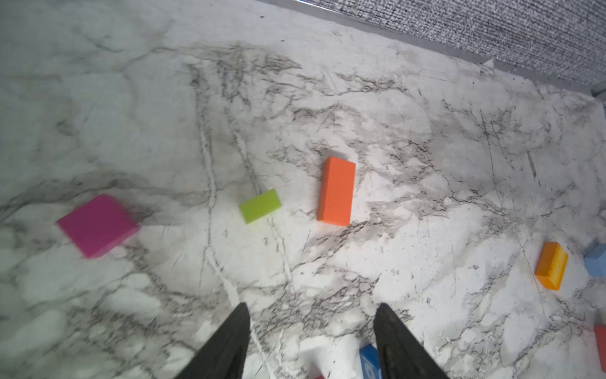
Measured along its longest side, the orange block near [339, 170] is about 60 mm.
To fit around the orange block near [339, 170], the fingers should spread 32 mm.
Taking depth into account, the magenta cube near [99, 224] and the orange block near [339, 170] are 188 mm apart.
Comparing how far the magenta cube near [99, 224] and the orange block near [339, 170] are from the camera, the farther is the orange block.
